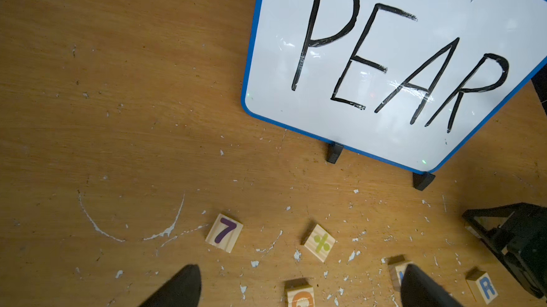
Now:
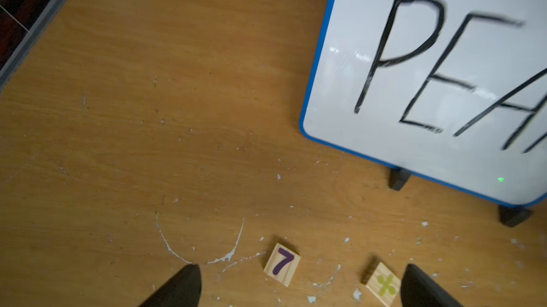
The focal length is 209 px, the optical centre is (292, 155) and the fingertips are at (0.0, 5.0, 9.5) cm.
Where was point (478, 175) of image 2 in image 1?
[395, 147]
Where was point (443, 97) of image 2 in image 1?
[364, 78]
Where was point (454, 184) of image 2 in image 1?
[378, 156]
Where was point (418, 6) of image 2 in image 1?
out of view
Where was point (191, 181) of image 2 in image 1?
[123, 158]
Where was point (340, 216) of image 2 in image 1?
[282, 187]
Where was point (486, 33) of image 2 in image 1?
[391, 22]
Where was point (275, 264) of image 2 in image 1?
[217, 233]
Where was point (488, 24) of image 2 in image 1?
[391, 14]
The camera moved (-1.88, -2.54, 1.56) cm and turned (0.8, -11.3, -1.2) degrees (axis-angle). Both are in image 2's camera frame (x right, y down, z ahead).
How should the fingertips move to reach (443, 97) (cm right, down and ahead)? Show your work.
Match in image 1: (364, 78)
Lens distortion: small
Without the rotation = (364, 78) rotated by (-0.8, 11.3, 1.2) degrees = (415, 76)
Disparity in x = 415 − 443 = -28 px
Pixels from centre = 415 − 292 = 123 px
Depth = (focal length × move right − pixels from centre × move ahead) ÷ disparity = (209 × (-1.88) − 123 × 1.56) ÷ (-28) = (-392.92 − 191.88) ÷ (-28) = -584.8 ÷ (-28) = 20.9 cm
Right of the camera ≈ 15.1 cm
Down from the camera ≈ -5.4 cm
Offset = (right, down, depth) − fingertips = (15.1, -5.4, 20.9) − (0.0, 5.0, 9.5) = (15.1, -10.4, 11.4) cm
Between the fingers? no
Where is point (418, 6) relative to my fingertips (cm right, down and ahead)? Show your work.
Match in image 1: out of view, so can't triangulate
Depth by eye ≈ 17.5 cm
Right of the camera ≈ 10.5 cm
Down from the camera ≈ -11.7 cm
Offset = (right, down, depth) − fingertips = (10.5, -11.7, 17.5) − (0.0, 5.0, 9.5) = (10.5, -16.7, 8.0) cm
Between the fingers? no
